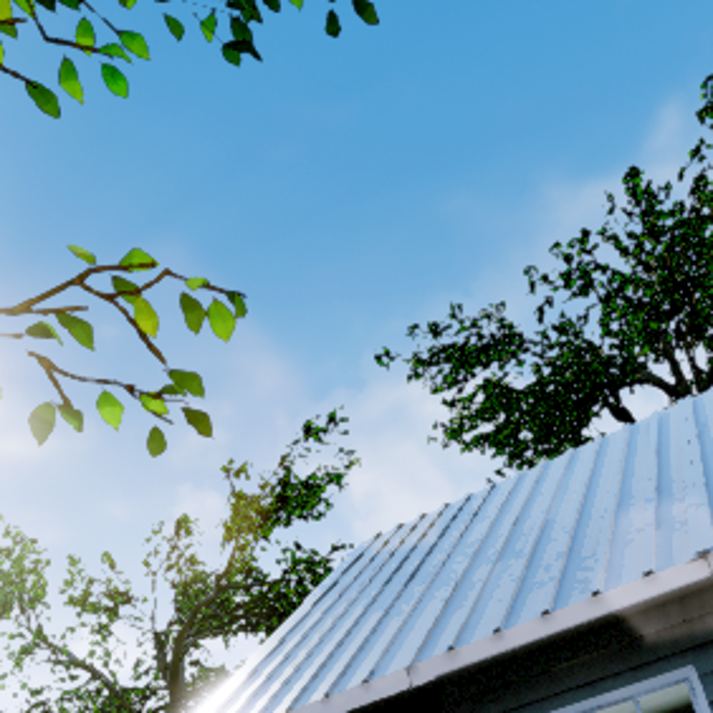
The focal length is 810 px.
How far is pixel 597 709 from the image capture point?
680 cm

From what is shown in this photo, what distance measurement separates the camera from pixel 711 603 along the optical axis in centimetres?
655

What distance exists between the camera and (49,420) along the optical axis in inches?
149

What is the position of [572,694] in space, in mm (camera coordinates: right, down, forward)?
(2002, 3163, 6956)

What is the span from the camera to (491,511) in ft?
38.3

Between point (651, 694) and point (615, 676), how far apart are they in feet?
1.19

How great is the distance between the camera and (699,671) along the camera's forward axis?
252 inches

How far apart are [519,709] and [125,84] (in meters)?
5.96

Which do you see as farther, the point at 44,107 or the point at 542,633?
the point at 542,633

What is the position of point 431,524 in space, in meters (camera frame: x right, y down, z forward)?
(1.21, 2.73, 12.83)

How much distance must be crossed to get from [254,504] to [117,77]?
41.8 feet

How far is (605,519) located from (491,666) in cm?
209

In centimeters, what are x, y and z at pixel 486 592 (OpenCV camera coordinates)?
(137, 251, 821)

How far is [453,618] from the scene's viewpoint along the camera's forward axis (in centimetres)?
797

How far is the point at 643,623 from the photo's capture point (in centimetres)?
682

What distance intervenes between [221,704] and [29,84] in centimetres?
715

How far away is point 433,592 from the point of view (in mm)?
9222

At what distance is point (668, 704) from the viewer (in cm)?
650

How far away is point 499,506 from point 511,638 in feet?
15.4

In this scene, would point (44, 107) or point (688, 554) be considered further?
point (688, 554)
